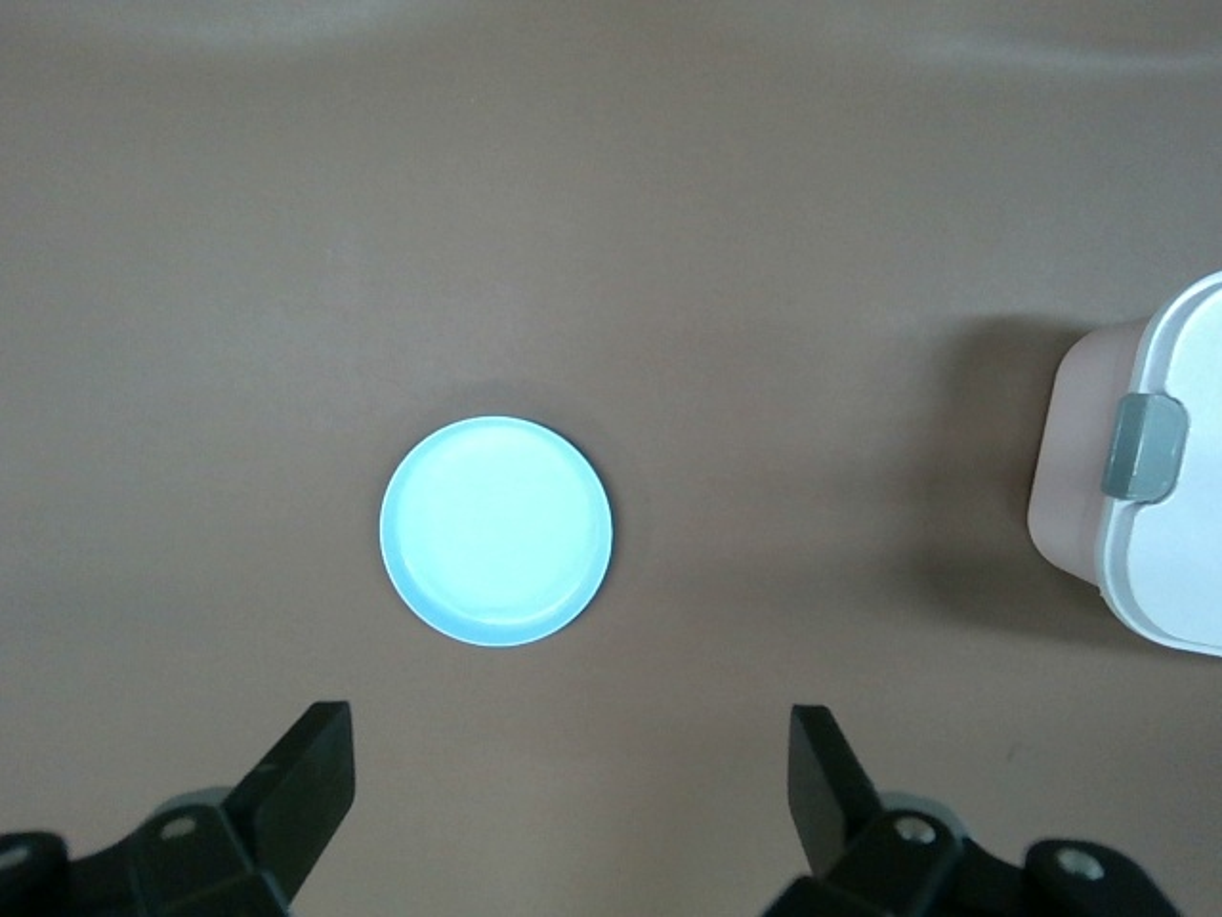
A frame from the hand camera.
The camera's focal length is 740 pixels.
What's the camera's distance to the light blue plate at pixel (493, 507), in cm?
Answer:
The camera is 60.3 cm from the light blue plate at pixel (493, 507).
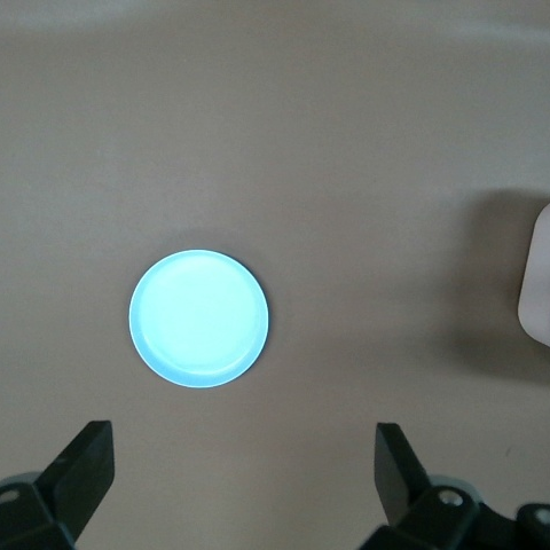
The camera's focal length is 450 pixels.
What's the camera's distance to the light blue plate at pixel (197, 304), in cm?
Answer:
The camera is 60.3 cm from the light blue plate at pixel (197, 304).
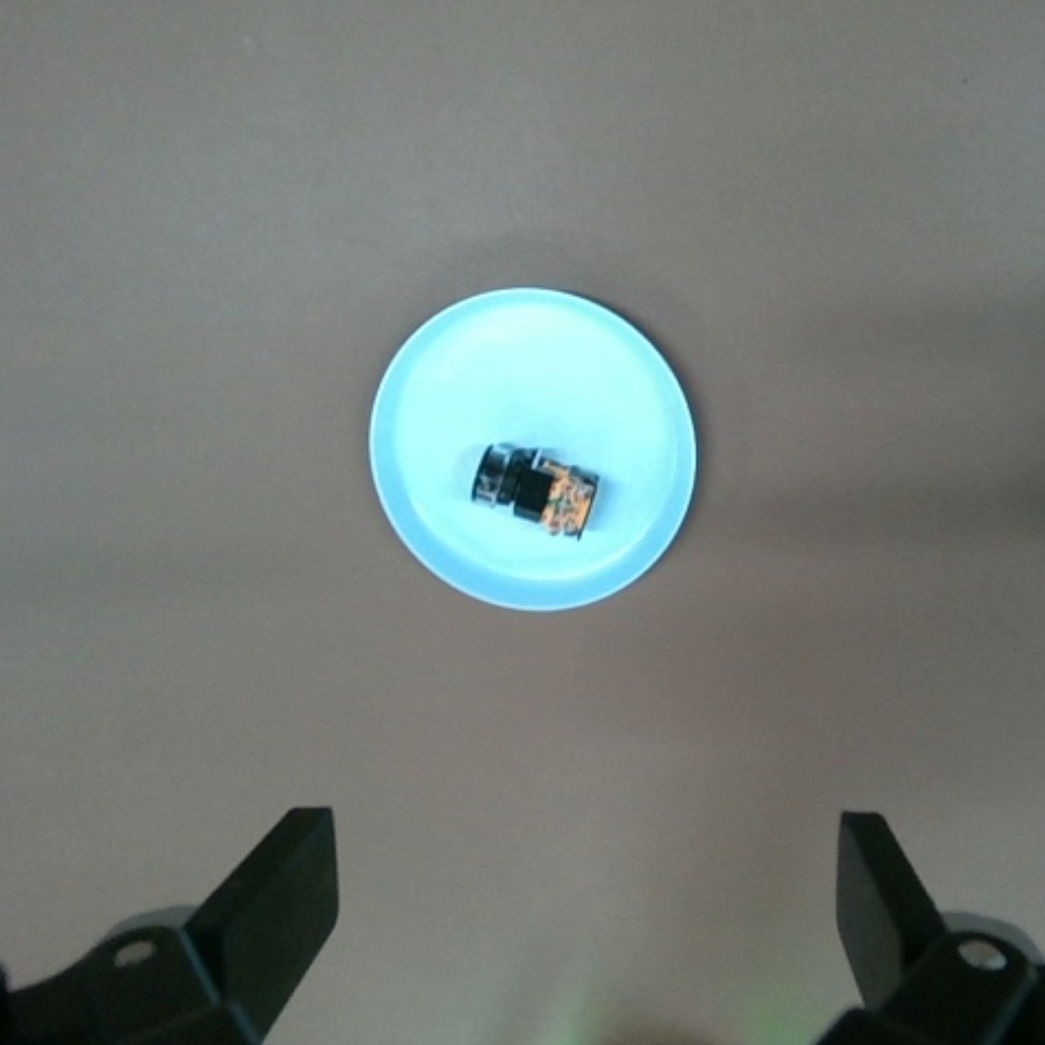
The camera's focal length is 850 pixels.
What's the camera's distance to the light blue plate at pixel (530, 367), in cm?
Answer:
The camera is 48.0 cm from the light blue plate at pixel (530, 367).
